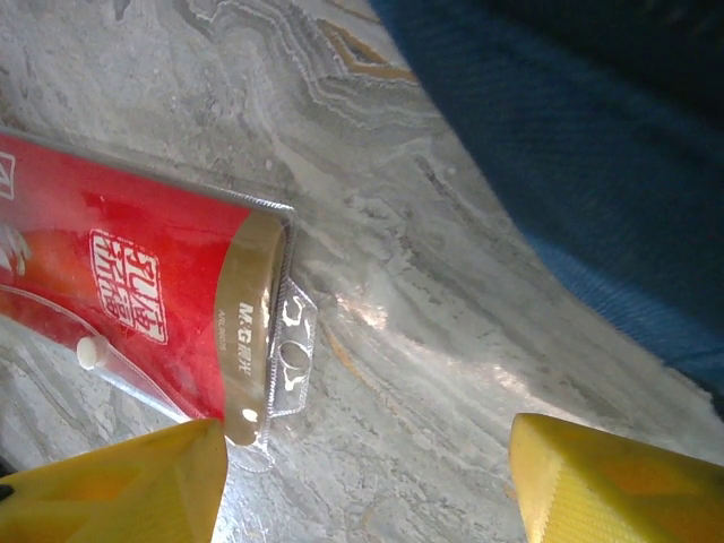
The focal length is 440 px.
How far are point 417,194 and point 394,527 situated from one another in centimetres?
10.2

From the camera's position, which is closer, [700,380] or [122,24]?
[700,380]

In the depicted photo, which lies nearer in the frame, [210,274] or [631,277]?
[631,277]

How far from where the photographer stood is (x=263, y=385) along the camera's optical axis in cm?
13.7

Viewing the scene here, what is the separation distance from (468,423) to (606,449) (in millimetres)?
45

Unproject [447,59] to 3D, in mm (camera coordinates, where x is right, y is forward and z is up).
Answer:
(18, 96, 46)

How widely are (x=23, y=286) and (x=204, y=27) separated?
0.137 meters

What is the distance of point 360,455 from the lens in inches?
5.31

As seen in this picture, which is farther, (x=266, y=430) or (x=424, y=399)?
(x=266, y=430)

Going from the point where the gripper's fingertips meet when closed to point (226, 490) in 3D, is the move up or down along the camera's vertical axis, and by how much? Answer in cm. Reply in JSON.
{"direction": "down", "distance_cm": 4.9}

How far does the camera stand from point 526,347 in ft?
0.341

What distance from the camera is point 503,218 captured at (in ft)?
0.327

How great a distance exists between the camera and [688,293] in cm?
8.3

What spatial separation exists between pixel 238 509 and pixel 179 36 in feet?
0.546

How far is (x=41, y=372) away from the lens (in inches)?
8.62

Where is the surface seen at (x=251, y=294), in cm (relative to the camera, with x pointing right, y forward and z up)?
(-3.3, 12.9, -0.7)

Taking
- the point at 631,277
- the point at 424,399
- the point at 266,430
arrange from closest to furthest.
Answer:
the point at 631,277, the point at 424,399, the point at 266,430

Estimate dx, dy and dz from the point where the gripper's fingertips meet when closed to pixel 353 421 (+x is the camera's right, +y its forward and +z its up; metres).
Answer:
(-0.004, 0.039, -0.010)

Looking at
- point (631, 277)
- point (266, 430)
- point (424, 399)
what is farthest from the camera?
point (266, 430)

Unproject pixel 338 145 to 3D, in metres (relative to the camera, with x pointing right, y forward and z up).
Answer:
(-0.007, 0.115, 0.033)

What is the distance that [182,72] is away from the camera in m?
0.133

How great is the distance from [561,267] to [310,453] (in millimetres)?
98

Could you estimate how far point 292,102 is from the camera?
0.387 feet

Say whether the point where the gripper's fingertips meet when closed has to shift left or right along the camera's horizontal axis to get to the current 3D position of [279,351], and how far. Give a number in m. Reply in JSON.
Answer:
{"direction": "left", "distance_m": 0.028}

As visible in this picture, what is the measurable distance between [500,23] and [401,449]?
11.0 centimetres

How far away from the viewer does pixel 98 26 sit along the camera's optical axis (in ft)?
0.476

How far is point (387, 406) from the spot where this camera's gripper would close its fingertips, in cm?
3.3
